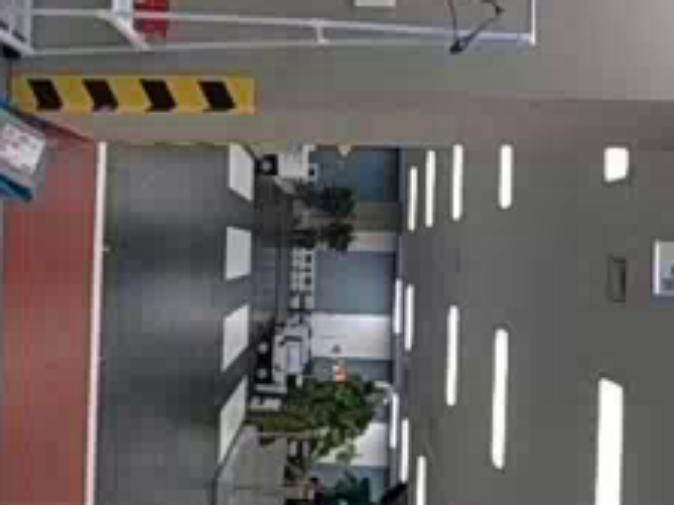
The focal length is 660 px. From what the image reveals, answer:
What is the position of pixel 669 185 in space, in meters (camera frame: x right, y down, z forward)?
(1.612, -0.330, 3.425)

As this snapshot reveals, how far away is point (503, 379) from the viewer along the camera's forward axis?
20.573ft

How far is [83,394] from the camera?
2912 millimetres

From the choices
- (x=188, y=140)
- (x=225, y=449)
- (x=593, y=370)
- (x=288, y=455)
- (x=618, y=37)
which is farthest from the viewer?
(x=288, y=455)

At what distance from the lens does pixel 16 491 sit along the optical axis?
233.9 centimetres

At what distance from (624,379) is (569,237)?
1212 mm

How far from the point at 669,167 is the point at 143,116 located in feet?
8.522

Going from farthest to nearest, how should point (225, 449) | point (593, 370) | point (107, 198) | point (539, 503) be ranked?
point (225, 449)
point (539, 503)
point (593, 370)
point (107, 198)

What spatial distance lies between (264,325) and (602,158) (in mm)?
6576

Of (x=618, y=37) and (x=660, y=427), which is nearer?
(x=618, y=37)

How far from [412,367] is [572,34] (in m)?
8.559

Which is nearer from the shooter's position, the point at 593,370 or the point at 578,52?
the point at 578,52

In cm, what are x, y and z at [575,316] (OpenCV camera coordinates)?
(157.3, 42.1, 462.9)

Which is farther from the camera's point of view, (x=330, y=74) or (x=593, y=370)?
(x=593, y=370)

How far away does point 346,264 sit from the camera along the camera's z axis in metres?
10.923

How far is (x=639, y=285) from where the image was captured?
3718 millimetres

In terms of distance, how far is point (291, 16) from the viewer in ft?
6.491

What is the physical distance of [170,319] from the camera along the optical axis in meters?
4.468

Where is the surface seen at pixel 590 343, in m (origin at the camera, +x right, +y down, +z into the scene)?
(1.568, 0.565, 4.349)

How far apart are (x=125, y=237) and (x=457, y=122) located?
194.5 centimetres

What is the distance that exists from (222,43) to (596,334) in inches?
128.70

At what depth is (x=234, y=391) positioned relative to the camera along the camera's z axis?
7.292 metres

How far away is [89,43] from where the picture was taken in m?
1.943
